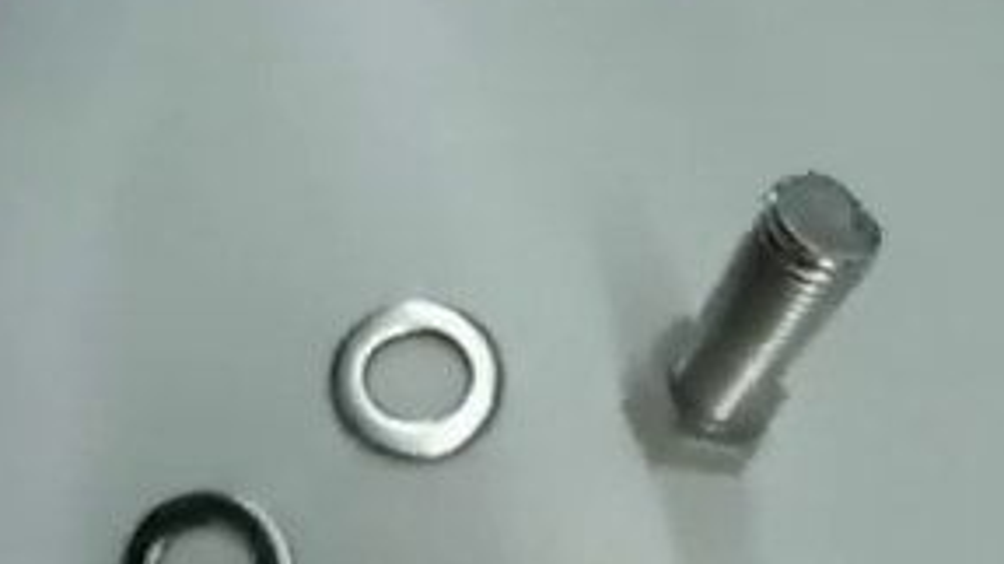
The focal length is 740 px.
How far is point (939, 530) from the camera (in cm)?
13.8
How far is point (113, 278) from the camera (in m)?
0.169
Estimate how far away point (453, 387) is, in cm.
15.5
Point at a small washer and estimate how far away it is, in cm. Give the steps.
Position in the image: (411, 439)
Endpoints: (359, 440), (475, 324)
Apparent size = sqrt((475 - 359)^2 + (440 - 324)^2) = 164 px
Physical size: about 3.6 cm
Depth = focal length * physical size / apparent size = 740 * 3.6 / 164 = 16.2 cm
